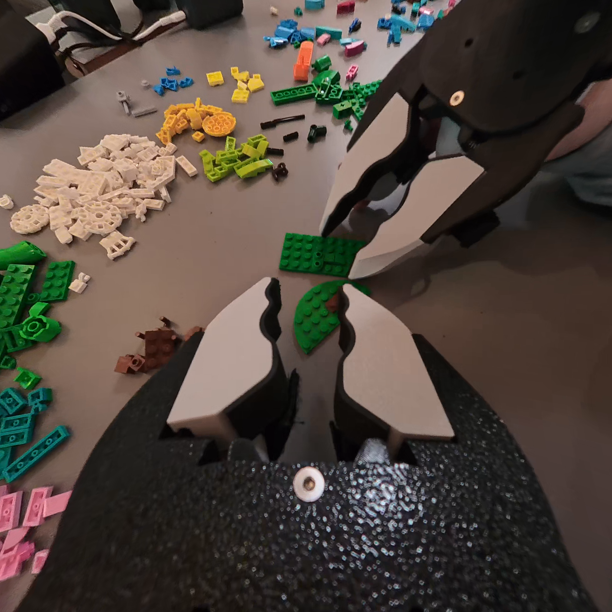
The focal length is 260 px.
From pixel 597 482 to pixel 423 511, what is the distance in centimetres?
17.7

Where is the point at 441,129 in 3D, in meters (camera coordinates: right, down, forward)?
(0.080, -0.103, 0.151)

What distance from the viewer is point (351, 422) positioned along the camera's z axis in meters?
0.071

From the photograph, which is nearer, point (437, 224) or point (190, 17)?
point (437, 224)

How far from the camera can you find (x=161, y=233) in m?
0.206

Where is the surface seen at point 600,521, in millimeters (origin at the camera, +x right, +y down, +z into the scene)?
(153, 112, 133)

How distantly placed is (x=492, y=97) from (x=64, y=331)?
0.278 meters

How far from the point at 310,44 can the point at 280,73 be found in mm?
58

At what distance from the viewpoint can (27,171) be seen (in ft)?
0.763

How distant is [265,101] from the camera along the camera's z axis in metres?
0.270

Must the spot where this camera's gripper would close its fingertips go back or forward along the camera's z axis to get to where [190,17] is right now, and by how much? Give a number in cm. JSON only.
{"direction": "forward", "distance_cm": 16.8}

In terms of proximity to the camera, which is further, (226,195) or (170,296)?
(226,195)

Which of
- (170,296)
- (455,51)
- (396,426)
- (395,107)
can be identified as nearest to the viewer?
(396,426)

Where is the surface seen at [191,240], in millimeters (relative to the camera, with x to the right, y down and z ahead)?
(-91, -52, 204)

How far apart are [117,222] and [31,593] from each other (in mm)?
221

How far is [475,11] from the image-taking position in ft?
0.385

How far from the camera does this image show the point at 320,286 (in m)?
0.182

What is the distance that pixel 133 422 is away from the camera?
0.208 feet

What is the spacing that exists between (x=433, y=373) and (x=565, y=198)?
0.829ft

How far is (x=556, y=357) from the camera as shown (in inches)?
6.55

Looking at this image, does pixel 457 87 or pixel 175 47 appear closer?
pixel 457 87

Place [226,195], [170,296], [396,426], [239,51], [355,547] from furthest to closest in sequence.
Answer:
[239,51] > [226,195] > [170,296] > [396,426] > [355,547]

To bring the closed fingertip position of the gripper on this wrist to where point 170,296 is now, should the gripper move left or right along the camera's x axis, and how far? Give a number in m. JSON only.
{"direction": "left", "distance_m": 0.098}

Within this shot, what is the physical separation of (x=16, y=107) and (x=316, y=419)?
421 mm

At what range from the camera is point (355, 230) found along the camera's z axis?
0.677 feet

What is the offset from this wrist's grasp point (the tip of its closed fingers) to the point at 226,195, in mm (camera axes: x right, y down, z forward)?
(-69, -85, 78)

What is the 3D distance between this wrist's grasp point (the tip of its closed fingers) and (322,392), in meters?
0.066
